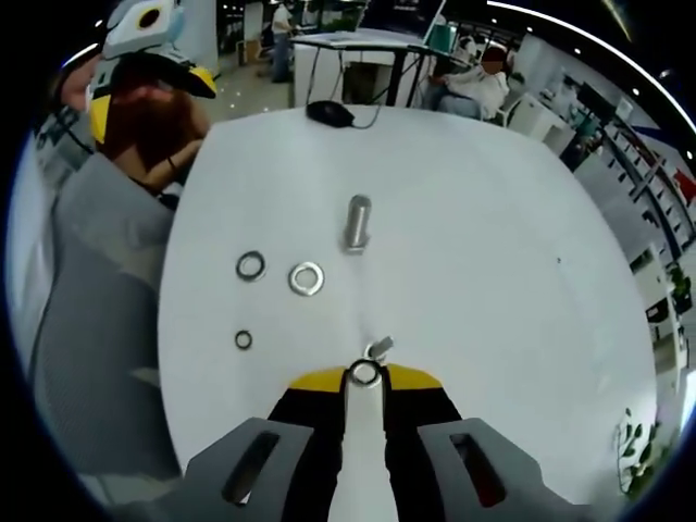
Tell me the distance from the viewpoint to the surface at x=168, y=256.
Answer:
0.221 m, roughly.
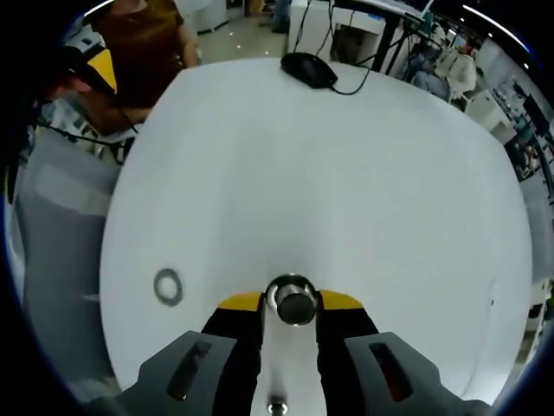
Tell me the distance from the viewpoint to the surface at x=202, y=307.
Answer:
0.134 m, roughly.
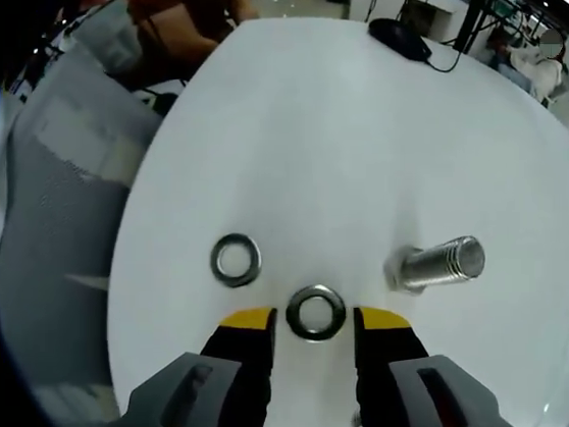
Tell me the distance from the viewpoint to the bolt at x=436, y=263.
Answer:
0.077 m, roughly.
